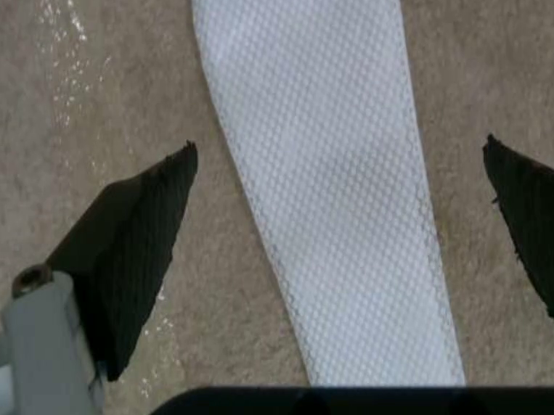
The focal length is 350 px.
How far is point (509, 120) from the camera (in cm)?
20.6
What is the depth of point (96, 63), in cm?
20.7
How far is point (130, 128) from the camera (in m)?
0.208
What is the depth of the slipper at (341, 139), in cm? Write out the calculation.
Real size ≈ 10.6 cm
Endpoints: (233, 158), (417, 126)
Apparent size = √((417 - 233)² + (158 - 126)²) = 187 px
Distance from the camera = focal length · real size / apparent size = 350 · 10.6 / 187 = 19.8 cm
